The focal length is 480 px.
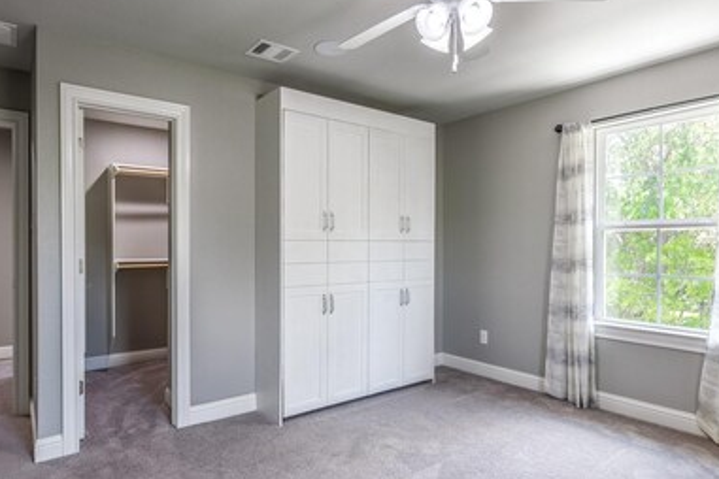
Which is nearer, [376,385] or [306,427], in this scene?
[306,427]

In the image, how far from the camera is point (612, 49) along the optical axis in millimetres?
3149

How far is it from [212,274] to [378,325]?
137 cm

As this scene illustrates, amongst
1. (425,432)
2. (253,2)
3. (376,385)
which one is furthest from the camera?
(376,385)

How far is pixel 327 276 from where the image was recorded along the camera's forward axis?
3.45 m

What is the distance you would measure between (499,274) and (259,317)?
2213 mm

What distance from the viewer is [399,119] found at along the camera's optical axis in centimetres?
389

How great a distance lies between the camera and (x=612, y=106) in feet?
12.0

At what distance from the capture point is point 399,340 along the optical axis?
3.93 metres

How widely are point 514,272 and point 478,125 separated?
141cm

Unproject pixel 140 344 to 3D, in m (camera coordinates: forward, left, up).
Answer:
(4.63, 2.24, -1.07)

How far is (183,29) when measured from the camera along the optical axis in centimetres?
266

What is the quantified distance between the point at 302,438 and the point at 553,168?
283cm

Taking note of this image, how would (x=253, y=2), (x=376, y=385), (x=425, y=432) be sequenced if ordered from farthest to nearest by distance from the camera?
(x=376, y=385)
(x=425, y=432)
(x=253, y=2)

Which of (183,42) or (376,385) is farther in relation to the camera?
(376,385)

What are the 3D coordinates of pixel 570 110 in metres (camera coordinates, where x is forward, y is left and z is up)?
(3.88, -1.62, 1.00)

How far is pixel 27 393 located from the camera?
3.09 metres

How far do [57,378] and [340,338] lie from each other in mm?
1860

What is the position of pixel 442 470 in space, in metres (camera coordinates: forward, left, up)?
(2.60, -0.44, -1.26)

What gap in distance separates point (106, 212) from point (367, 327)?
9.20 feet

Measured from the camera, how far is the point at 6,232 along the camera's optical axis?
4502mm

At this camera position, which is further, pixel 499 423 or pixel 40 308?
pixel 499 423

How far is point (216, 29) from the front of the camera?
2.68 metres
